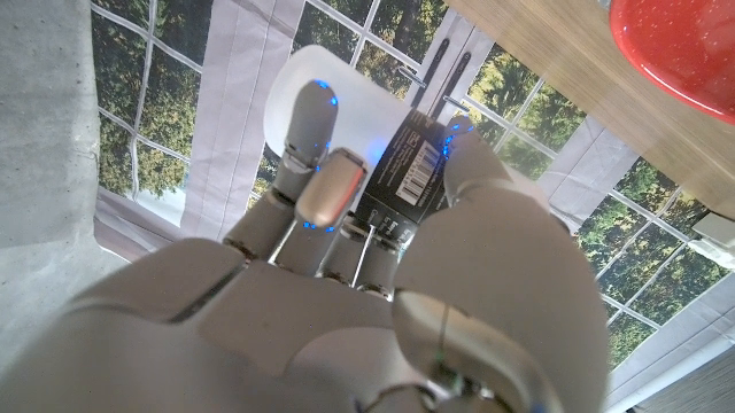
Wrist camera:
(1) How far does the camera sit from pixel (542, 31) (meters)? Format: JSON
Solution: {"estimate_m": 0.335}
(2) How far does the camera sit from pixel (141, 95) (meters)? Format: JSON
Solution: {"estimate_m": 0.557}
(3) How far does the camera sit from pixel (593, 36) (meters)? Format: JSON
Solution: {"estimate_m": 0.280}
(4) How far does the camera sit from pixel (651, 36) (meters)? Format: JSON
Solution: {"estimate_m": 0.159}
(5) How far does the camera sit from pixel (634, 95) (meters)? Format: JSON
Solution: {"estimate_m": 0.335}
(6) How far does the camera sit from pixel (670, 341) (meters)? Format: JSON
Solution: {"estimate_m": 0.701}
